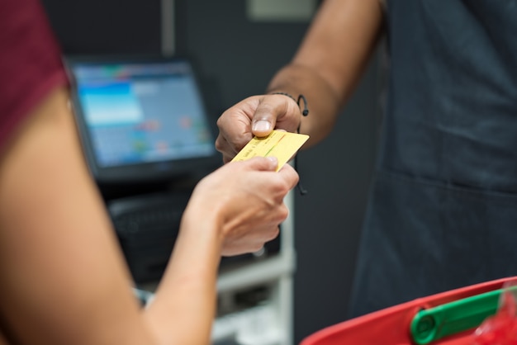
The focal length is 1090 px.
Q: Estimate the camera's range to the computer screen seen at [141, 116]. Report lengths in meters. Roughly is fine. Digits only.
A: 2.2
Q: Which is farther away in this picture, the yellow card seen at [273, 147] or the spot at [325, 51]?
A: spot at [325, 51]
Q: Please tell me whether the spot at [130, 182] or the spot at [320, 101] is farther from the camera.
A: spot at [130, 182]
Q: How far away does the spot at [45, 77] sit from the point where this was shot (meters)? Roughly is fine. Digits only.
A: 0.9
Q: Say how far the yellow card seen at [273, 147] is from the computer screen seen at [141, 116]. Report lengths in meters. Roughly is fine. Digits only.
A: 1.0
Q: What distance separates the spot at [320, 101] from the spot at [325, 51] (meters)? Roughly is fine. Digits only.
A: 0.1
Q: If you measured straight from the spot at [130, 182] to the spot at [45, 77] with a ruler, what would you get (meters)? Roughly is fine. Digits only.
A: 1.2
